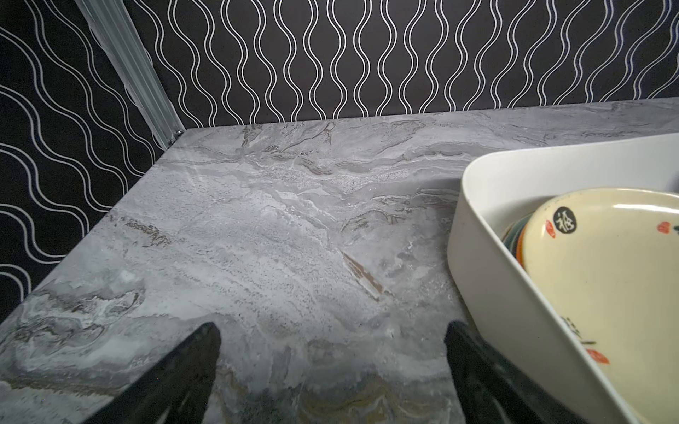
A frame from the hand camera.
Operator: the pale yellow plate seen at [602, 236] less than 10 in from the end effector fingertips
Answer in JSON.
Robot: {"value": true}
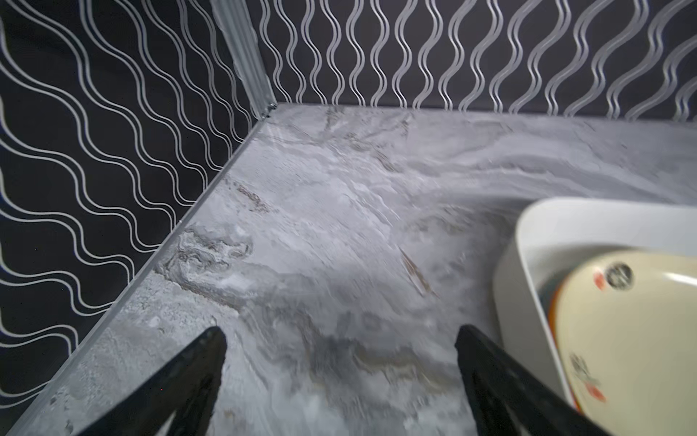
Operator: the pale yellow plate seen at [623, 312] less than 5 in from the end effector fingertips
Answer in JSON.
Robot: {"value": false}
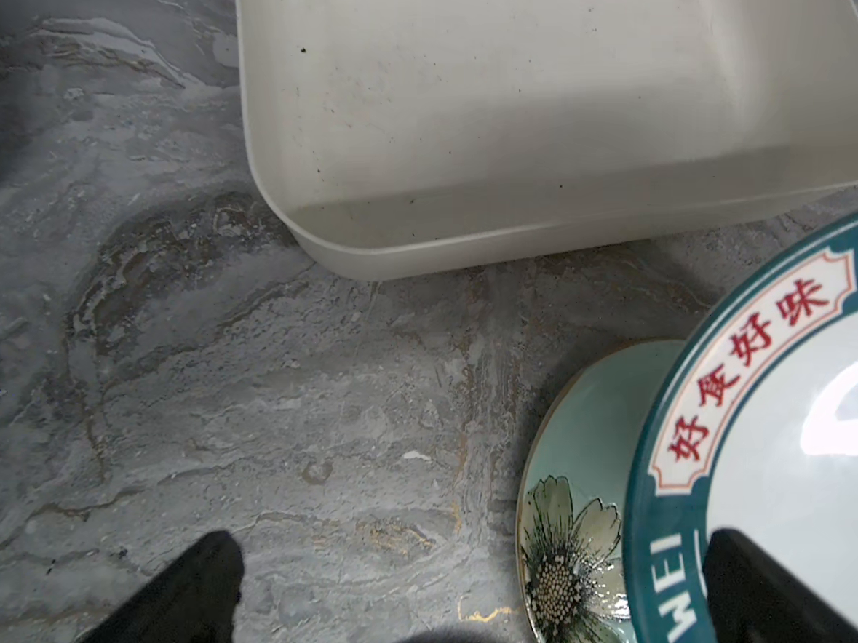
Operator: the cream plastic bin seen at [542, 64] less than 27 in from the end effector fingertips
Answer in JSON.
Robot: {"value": true}
